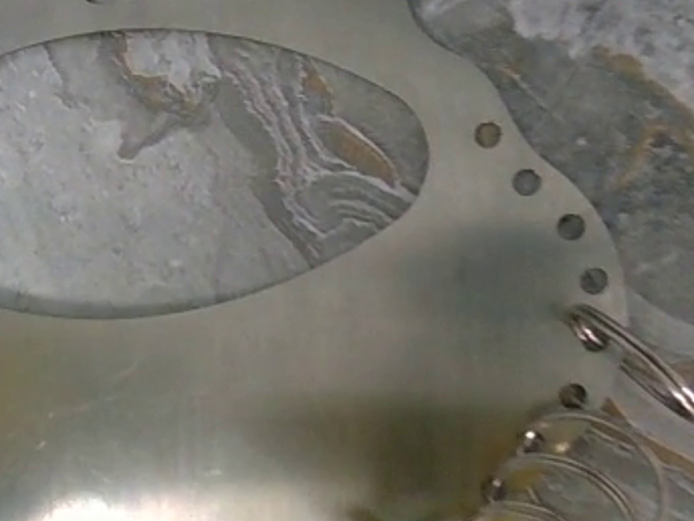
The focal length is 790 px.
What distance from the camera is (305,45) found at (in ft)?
0.44

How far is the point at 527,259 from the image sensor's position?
129mm

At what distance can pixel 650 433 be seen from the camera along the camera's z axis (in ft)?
0.41

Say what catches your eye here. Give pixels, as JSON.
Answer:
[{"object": "keyring", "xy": [239, 388]}]

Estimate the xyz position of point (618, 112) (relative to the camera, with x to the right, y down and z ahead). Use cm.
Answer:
(4.2, -2.3, 12.6)

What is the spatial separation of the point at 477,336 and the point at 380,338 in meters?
0.02

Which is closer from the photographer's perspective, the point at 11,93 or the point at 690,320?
the point at 690,320

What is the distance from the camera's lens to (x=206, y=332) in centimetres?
13.9

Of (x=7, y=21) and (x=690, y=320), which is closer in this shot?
(x=690, y=320)

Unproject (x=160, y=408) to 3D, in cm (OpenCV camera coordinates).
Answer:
(-3.4, 2.7, 14.1)

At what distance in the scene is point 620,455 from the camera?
0.415 ft

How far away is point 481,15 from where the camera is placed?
0.13 m

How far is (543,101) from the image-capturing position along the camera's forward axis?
0.421 ft

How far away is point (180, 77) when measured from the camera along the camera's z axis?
0.459 feet

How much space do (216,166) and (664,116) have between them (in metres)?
0.07

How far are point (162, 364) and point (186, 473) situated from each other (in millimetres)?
20

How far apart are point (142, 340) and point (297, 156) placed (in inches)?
1.72
